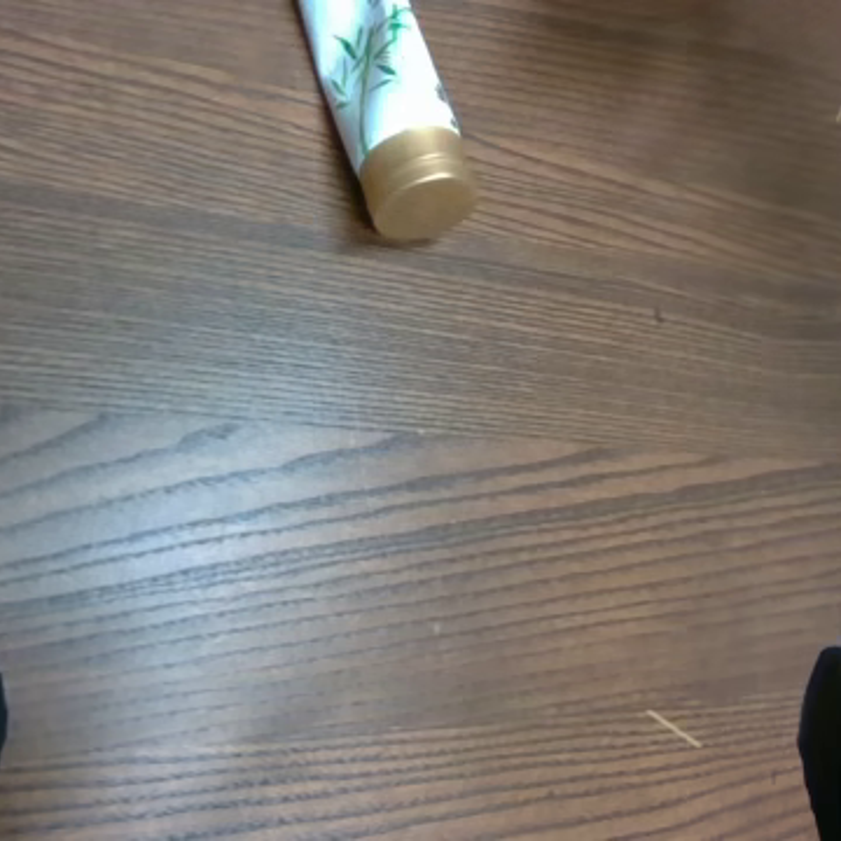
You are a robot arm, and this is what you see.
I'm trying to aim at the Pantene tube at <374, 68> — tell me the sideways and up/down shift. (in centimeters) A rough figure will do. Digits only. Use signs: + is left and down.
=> [1, -7]
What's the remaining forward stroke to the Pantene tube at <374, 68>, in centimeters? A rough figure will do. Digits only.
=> 30
